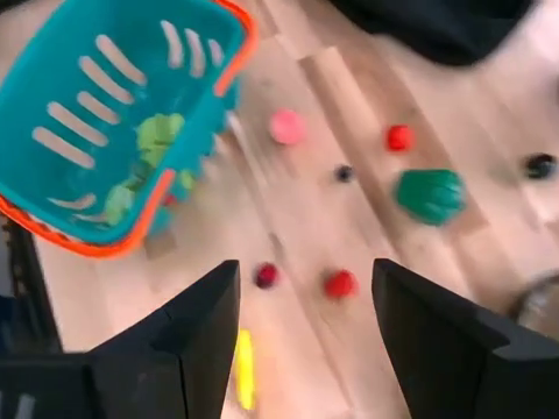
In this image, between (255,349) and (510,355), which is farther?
(255,349)

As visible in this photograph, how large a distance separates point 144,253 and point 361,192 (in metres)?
0.21

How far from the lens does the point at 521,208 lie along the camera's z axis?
0.34 metres

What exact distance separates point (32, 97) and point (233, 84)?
0.564 feet

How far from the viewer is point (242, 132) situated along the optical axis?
377 mm

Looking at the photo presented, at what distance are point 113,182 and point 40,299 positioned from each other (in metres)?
0.13

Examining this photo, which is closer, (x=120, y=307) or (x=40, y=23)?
(x=120, y=307)

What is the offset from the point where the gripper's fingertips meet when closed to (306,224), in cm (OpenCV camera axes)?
(1.6, -0.5, 24.2)

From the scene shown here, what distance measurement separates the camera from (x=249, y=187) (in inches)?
14.31

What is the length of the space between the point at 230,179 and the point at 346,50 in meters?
0.18

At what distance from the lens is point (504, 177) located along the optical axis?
0.35 metres

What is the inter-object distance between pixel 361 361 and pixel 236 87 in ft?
0.90

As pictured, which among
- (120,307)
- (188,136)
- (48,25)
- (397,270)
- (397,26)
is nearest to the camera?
(397,270)

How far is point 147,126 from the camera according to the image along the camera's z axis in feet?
1.12

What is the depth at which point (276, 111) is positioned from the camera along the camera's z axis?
0.38 metres

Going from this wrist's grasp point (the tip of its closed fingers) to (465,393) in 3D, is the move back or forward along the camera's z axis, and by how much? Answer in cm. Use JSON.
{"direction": "back", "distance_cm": 4.6}

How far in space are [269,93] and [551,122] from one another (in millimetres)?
270

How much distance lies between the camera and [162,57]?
395mm

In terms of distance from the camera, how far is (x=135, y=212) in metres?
0.27

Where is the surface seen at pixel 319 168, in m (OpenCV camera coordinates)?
(0.038, -0.039, 0.362)

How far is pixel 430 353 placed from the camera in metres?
0.07

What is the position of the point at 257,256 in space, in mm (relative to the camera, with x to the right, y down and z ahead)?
(-20, 43, 348)

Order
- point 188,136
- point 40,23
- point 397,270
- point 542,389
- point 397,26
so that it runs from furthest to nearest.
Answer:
point 40,23 → point 397,26 → point 188,136 → point 397,270 → point 542,389

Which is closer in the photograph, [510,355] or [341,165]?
[510,355]

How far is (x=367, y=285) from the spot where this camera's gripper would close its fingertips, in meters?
0.24

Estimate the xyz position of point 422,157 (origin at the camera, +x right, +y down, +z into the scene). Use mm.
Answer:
(134, -49, 357)

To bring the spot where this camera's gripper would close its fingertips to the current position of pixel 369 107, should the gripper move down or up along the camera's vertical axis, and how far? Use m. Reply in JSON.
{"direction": "up", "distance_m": 0.119}
